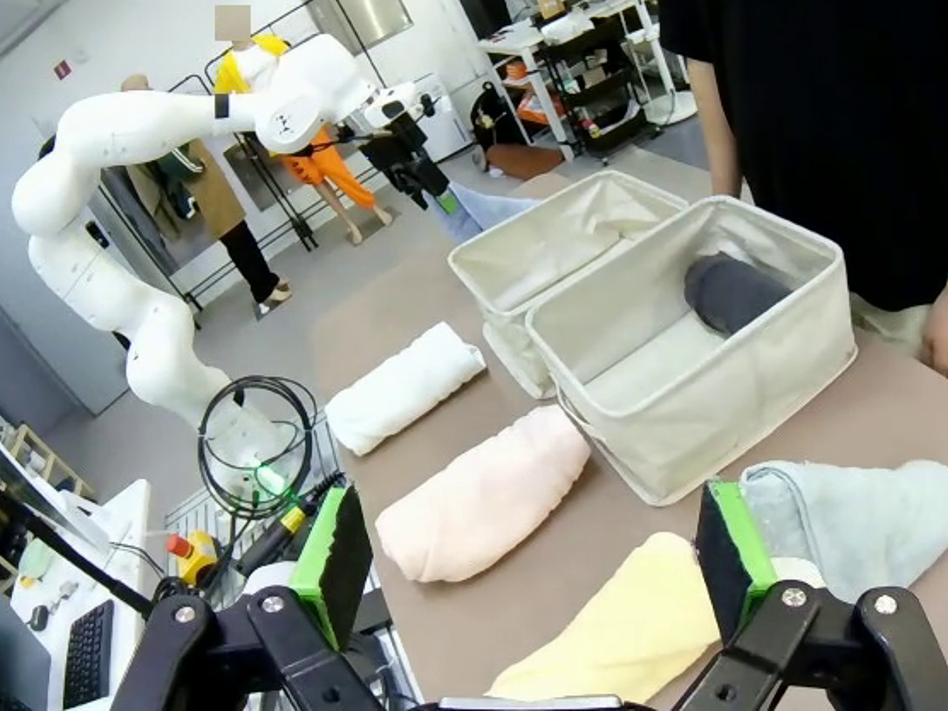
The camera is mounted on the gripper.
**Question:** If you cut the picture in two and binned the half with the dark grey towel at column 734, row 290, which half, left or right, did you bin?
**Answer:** right

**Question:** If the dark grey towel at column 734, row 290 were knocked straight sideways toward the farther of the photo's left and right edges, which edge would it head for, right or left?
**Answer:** left

